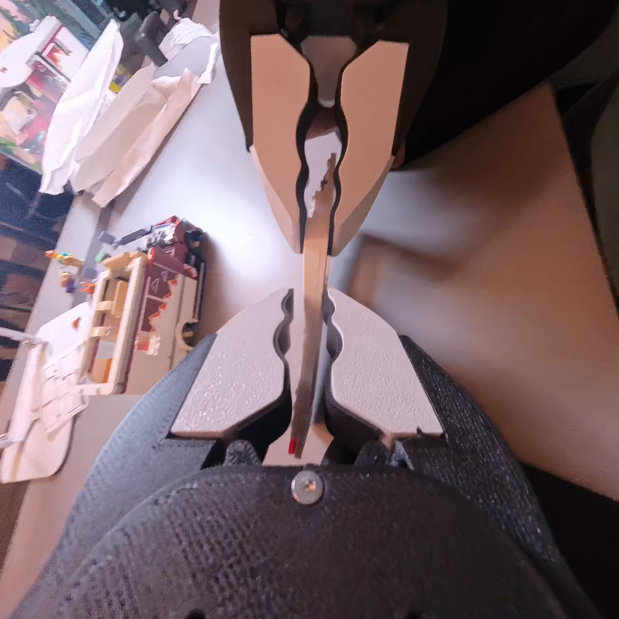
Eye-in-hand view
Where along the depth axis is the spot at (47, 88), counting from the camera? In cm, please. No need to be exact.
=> 45
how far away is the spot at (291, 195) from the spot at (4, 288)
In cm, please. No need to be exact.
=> 182
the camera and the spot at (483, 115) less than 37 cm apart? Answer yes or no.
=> yes
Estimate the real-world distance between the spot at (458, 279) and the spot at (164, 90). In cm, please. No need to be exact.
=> 60
